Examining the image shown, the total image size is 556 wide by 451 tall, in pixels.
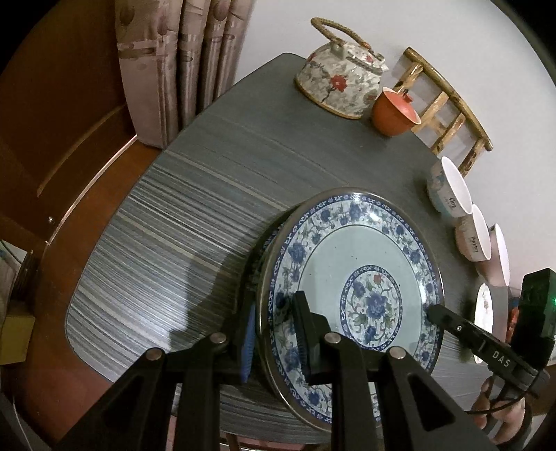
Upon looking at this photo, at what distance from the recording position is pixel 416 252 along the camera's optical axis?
184 mm

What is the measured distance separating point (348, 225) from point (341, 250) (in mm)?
22

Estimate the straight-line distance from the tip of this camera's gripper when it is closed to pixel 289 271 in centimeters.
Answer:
1.7

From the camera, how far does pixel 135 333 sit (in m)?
0.13

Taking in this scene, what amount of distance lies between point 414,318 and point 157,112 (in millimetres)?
800

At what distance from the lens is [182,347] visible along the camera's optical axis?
0.14 m

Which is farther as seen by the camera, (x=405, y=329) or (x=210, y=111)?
(x=210, y=111)

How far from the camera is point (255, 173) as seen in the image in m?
0.21

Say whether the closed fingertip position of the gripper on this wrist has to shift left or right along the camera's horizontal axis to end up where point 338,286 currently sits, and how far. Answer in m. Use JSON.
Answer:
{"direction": "right", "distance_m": 0.048}

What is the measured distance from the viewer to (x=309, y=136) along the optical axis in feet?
0.82

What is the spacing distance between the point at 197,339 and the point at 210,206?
11.3 centimetres

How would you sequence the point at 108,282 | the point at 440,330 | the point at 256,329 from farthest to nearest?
the point at 440,330, the point at 108,282, the point at 256,329

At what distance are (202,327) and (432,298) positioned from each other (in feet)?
0.73

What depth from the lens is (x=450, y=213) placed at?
0.28m

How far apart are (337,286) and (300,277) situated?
3.4cm

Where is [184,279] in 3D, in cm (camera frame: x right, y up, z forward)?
(-7.2, -3.2, 15.6)

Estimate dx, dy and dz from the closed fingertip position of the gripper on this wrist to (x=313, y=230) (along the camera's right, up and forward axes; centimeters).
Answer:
(2.7, 4.1, 1.6)

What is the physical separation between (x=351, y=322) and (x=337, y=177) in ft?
0.55

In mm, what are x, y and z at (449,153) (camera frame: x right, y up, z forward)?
(619, 302, 520)

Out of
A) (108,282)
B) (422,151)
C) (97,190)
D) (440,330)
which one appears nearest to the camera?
(108,282)

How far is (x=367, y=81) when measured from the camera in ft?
0.74

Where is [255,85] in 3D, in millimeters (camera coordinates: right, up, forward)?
(-28, 228, 255)

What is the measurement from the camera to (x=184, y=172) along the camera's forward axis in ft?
0.60

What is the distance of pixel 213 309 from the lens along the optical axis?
0.16 m

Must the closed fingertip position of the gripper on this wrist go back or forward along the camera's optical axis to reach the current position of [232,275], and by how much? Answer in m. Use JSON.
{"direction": "forward", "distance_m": 0.039}

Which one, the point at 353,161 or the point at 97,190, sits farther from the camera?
the point at 97,190

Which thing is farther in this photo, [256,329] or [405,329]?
[405,329]
